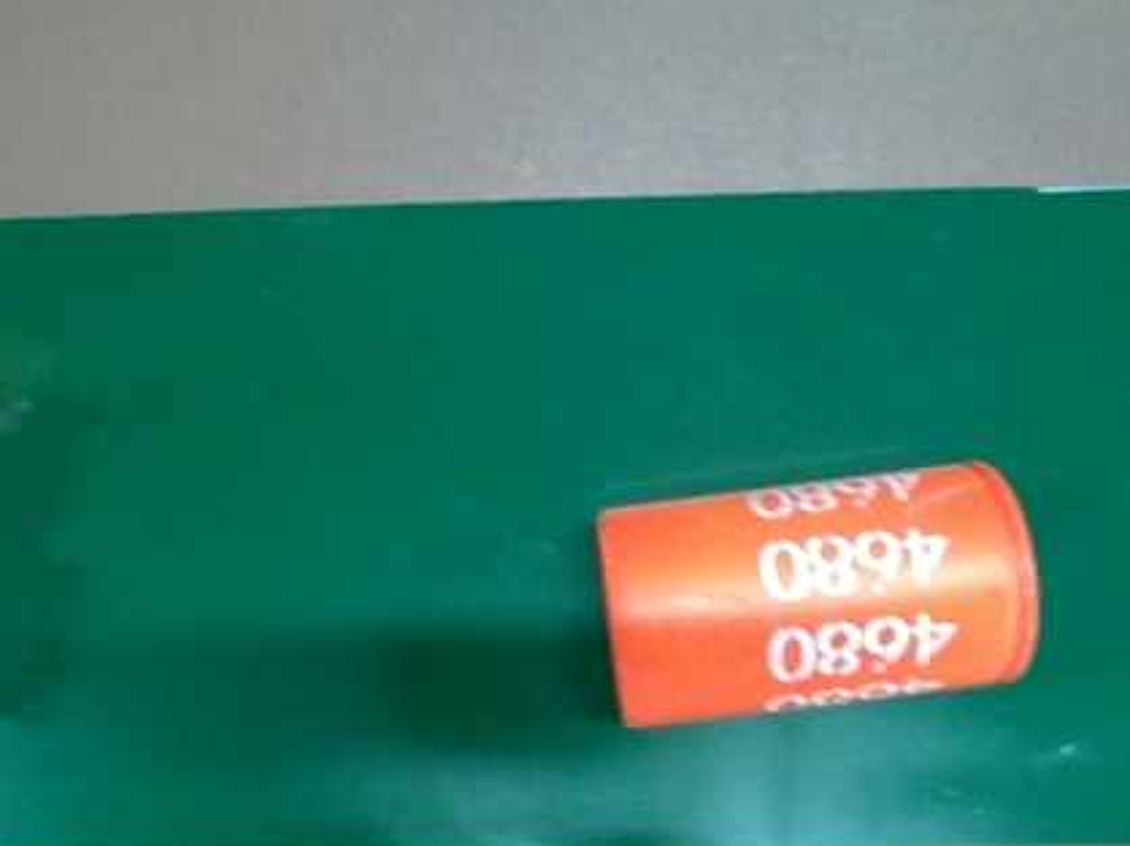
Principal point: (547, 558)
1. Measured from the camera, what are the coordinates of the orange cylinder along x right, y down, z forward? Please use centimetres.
[5.8, 0.7, 20.7]
